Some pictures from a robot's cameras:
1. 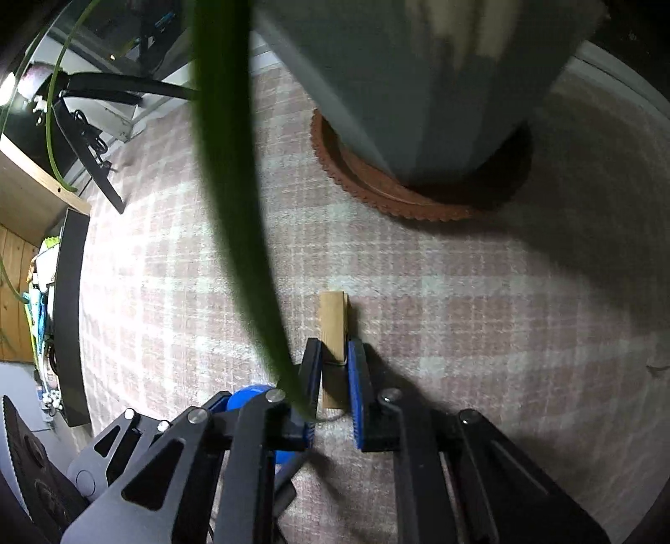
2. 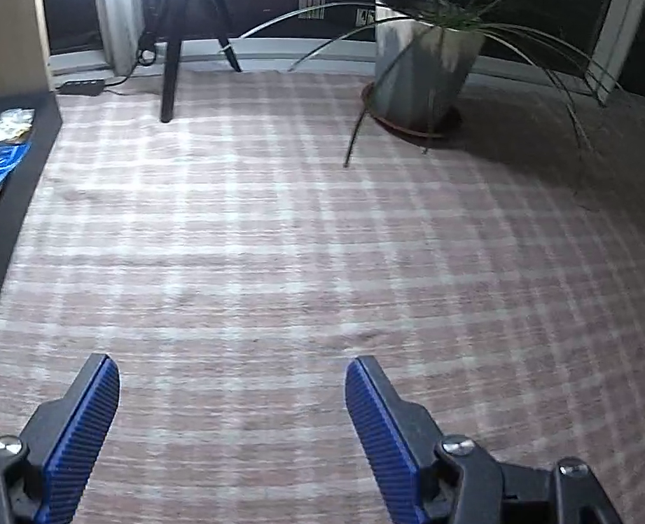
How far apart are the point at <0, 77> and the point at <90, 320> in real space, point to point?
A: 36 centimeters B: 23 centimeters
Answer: A: 36 centimeters
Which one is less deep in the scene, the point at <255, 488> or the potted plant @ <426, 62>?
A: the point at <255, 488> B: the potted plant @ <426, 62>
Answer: A: the point at <255, 488>
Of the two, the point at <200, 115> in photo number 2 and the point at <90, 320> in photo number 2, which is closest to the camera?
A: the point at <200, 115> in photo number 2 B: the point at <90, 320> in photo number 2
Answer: B: the point at <90, 320> in photo number 2
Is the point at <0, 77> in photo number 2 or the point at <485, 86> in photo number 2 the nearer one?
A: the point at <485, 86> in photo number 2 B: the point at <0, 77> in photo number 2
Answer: B: the point at <0, 77> in photo number 2
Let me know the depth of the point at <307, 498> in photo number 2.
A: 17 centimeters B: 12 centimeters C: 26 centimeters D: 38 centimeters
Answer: C: 26 centimeters
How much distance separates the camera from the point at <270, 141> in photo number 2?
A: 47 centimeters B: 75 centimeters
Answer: A: 47 centimeters
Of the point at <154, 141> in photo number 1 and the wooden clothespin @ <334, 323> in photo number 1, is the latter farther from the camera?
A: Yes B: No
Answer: B: No
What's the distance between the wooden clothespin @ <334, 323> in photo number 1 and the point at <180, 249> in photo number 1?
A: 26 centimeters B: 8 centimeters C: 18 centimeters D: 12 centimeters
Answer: C: 18 centimeters
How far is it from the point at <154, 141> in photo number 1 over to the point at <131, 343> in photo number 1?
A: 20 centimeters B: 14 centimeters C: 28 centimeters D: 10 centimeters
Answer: C: 28 centimeters
